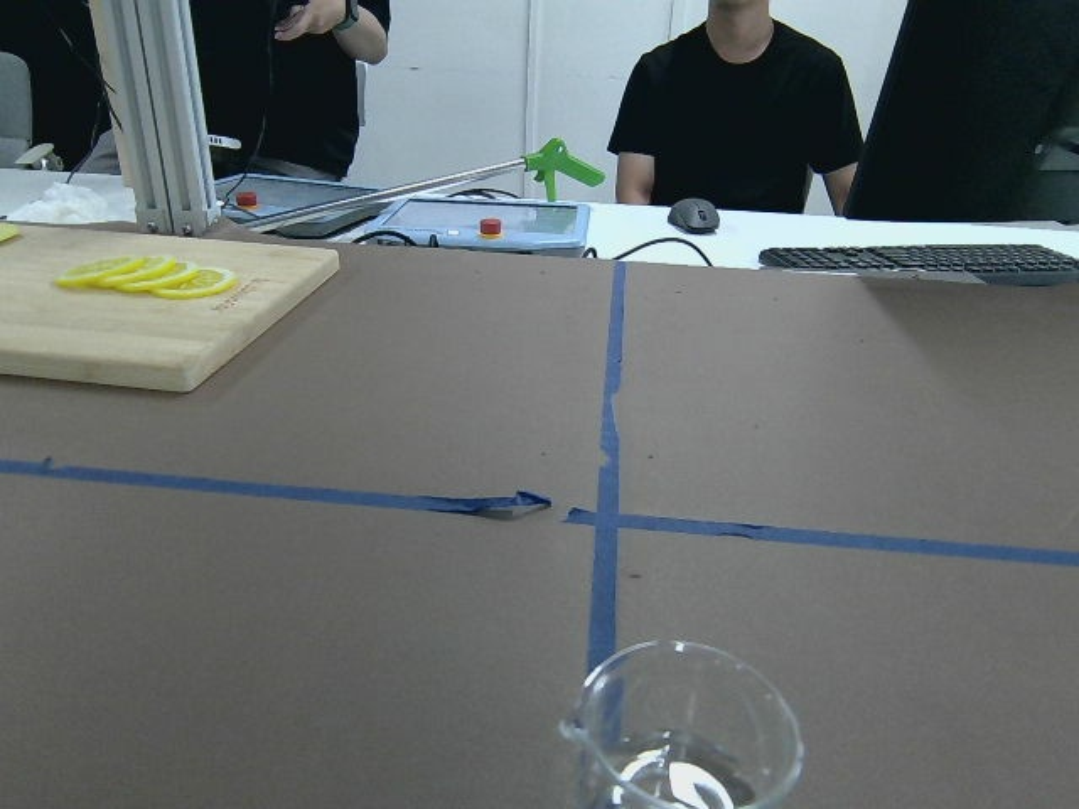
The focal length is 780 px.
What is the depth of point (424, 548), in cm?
32.5
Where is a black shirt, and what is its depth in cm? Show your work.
Pixel: (740, 103)
Endpoints: (620, 109), (855, 120)
Span in the image = √((855 - 620)² + (120 - 109)²) = 235 px
Physical span ≈ 48.9 cm
Distance = focal length × physical span / span in the image = 780 × 48.9 / 235 = 162.3 cm
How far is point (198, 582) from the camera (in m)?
0.301
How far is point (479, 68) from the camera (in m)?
2.411
